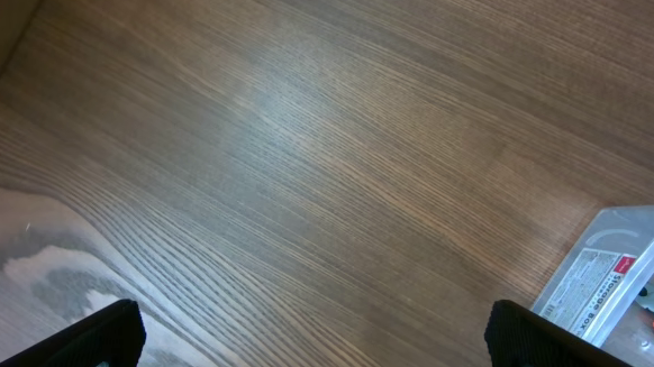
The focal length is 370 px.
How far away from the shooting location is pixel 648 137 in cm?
30.8

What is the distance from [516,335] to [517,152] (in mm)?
273

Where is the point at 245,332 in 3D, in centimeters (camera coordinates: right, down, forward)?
(-7.7, 14.1, 34.0)

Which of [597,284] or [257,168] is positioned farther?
[257,168]

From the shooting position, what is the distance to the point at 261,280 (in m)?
0.340

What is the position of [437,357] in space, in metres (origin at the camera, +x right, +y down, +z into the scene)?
(0.097, 0.153, 0.320)

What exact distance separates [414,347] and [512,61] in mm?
267

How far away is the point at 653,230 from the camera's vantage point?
226 millimetres

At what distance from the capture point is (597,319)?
219mm

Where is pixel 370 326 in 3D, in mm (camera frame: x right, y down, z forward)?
(39, 129, 327)

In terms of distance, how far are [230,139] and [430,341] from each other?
26.0cm

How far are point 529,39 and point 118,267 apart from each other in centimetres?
44.1

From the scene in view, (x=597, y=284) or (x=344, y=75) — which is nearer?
(x=597, y=284)

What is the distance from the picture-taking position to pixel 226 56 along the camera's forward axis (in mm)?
352

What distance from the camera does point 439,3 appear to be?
0.331m

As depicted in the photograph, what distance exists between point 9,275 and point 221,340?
0.243 meters

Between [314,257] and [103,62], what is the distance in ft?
0.956

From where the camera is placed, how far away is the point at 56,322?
1.195 ft

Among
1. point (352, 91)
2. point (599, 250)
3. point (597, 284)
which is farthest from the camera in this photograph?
point (352, 91)

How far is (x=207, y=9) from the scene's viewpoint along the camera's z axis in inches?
14.04

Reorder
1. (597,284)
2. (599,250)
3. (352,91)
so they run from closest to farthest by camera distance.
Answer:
(597,284) → (599,250) → (352,91)

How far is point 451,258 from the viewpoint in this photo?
32.1 centimetres
